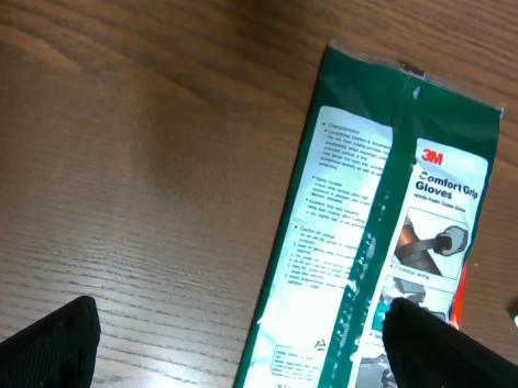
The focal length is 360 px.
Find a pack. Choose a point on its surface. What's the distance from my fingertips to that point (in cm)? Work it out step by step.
Where the fingertips would meet: pixel (236, 316), depth ≈ 9.5 cm
Pack: pixel (396, 152), depth ≈ 23.4 cm
Ahead = object depth − fingertip depth = 23.4 − 9.5 = 13.9 cm
Right of the fingertips ≈ 10.4 cm
Down from the fingertips ≈ -5.9 cm
Straight-line distance = √(ahead² + right² + down²) = √(13.9² + 10.4² + (-5.9)²) = 18.3 cm
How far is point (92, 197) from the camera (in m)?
0.22
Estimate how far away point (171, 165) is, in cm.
22.4
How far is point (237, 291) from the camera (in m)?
0.24
